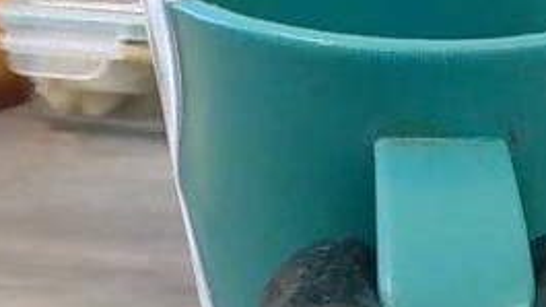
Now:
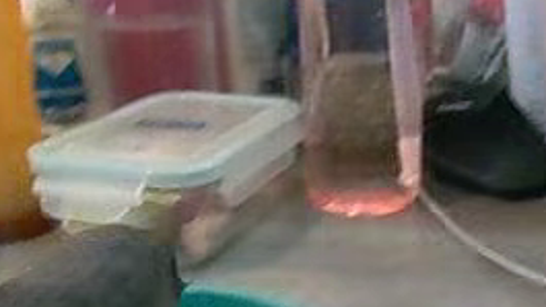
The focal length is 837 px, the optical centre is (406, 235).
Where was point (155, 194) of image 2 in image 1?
[138, 48]
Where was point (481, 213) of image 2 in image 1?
hidden
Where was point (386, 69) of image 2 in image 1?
out of view
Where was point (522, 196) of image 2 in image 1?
out of view
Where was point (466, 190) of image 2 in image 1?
hidden
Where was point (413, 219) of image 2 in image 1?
hidden
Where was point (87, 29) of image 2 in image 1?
out of view
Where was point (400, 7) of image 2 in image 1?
out of view
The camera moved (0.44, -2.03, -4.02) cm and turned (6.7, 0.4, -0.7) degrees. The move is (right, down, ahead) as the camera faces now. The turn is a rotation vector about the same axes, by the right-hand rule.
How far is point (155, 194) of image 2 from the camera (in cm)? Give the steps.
In image 1: (138, 48)
Lens distortion: small
Without the rotation = (138, 48) rotated by (-6.7, -0.4, 0.7) degrees = (138, 145)
Shift in y = 145 − 194 = -49 px
Pixels from centre = 145 − 235 = -90 px
Depth = (focal length × move down − pixels from centre × move ahead) / shift = (837 × (-2.03) − (-90) × (-4.02)) / (-49) = (-1699.11 − 361.8) / (-49) = -2060.91 / (-49) = 42.1 cm
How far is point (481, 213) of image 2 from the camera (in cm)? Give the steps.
In image 1: hidden, so can't triangulate
Depth by eye ≈ 51.5 cm
